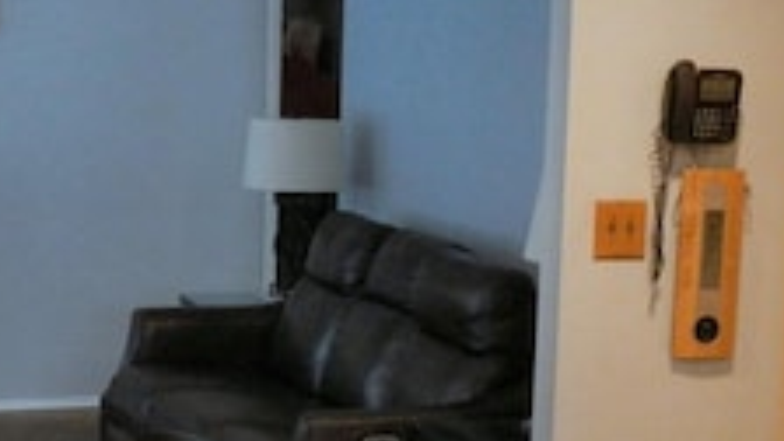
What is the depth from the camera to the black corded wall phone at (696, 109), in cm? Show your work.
Edges: (694, 61), (694, 148)
Real size across the view ~ 19.3 cm
Size in pixels = 148 - 61 = 87 px
Focal length ~ 1810 px
Distance from the camera = focal length * real size / size in pixels = 1810 * 19.3 / 87 = 401.5 cm
